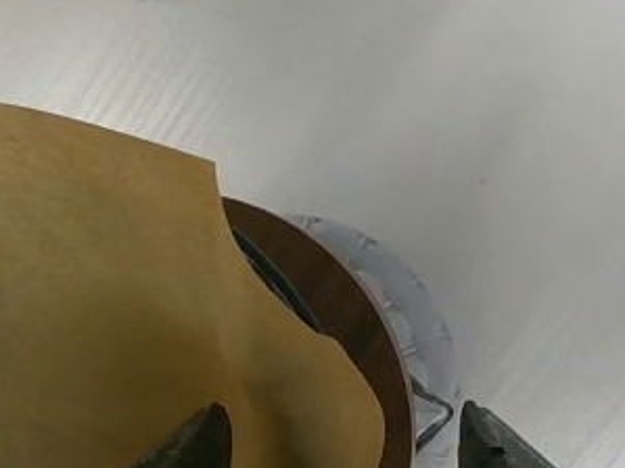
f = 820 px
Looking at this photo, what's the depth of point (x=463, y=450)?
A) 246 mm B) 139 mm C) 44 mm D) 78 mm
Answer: B)
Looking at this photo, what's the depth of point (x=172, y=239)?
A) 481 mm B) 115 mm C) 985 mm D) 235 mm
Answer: B)
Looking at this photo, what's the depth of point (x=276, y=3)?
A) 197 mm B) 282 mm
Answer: B)
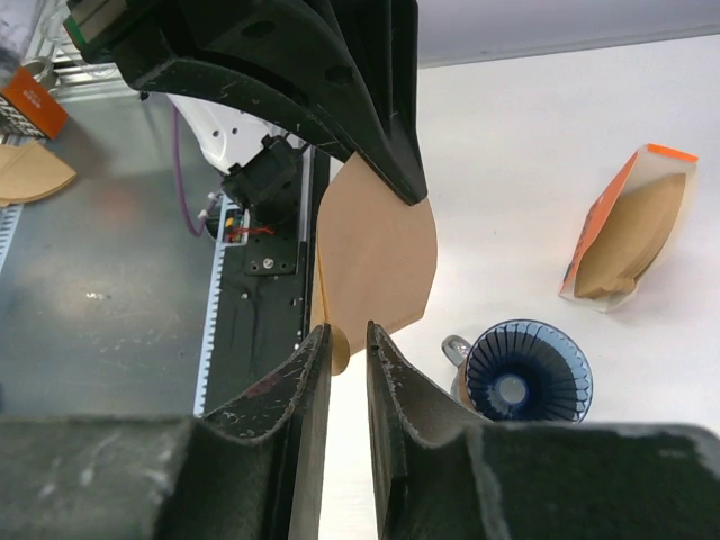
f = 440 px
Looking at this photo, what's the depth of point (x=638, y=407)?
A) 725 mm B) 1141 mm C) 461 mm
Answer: C)
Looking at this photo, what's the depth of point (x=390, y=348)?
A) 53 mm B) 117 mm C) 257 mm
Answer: B)
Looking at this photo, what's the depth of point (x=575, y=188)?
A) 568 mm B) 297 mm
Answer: A)
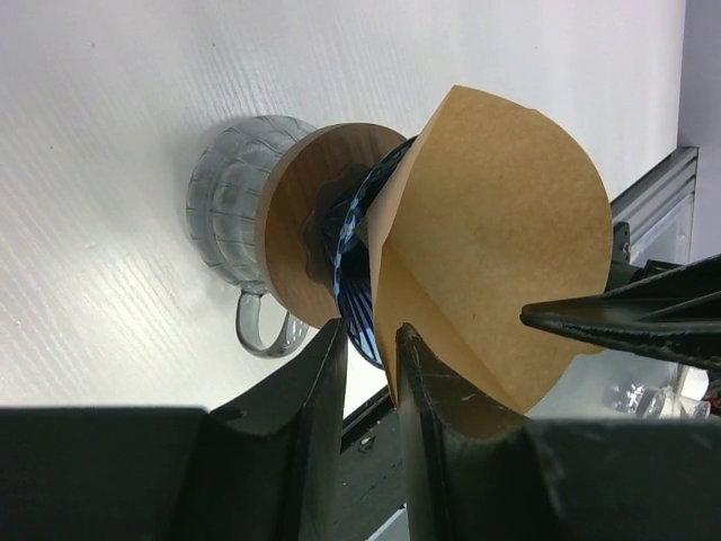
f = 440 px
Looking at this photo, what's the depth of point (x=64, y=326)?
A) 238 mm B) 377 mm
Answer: A)
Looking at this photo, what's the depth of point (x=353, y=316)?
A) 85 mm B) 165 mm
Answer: B)
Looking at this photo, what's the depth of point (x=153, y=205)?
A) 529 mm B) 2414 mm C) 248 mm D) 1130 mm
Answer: C)
